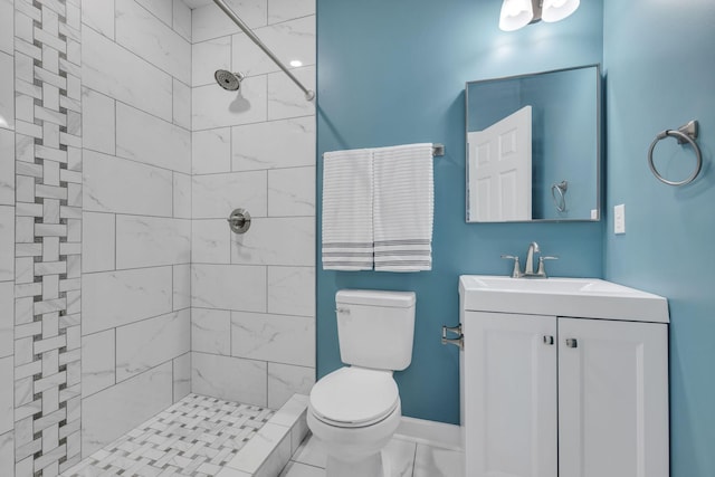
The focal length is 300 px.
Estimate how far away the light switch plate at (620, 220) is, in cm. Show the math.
Edges: (619, 204), (619, 234)
Real size ≈ 12.3 cm
Size in pixels = 234 - 204 = 30 px
Distance from the camera = focal length · real size / size in pixels = 300 · 12.3 / 30 = 123.0 cm
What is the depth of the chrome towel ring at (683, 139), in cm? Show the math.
Edges: (689, 121), (689, 184)
Real size ≈ 17.1 cm
Size in pixels = 184 - 121 = 63 px
Distance from the camera = focal length · real size / size in pixels = 300 · 17.1 / 63 = 81.4 cm
